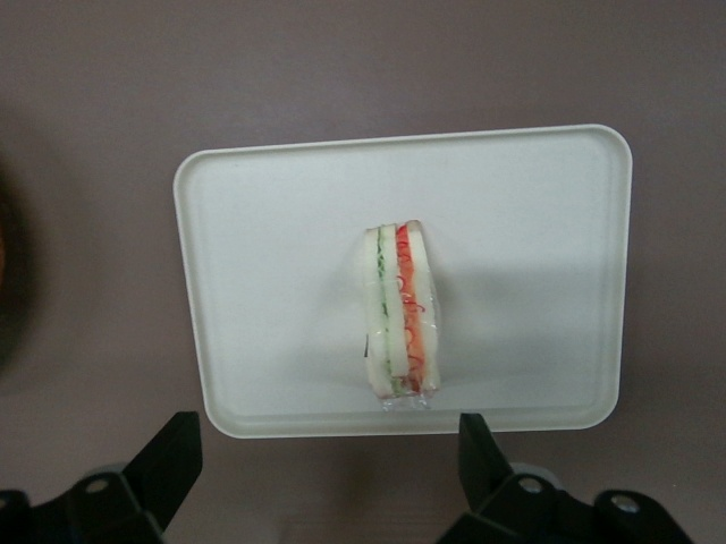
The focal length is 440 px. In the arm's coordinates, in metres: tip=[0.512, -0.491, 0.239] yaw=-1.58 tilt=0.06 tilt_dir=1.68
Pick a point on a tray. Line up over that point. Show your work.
Tray: at (272, 227)
Going straight down, the gripper lands at: (362, 307)
Offset right in the image ~ -0.082 m
Offset up in the image ~ 0.058 m
Image right, in the arm's axes = (cos(yaw), sin(yaw)) = (cos(-1.58), sin(-1.58)) = (-0.009, -1.000)
Image up, in the arm's axes = (-sin(yaw), cos(yaw)) = (1.000, -0.009)
Move = offset right * image right + offset up * image up = -0.082 * (-0.009, -1.000) + 0.058 * (1.000, -0.009) = (0.059, 0.081) m
Goal = tip + move = (0.512, -0.491) + (0.059, 0.081) = (0.571, -0.410) m
Distance to move = sqrt(0.059**2 + 0.081**2) = 0.100 m
Already lined up (within 0.02 m)? 0.100 >= 0.02, so no
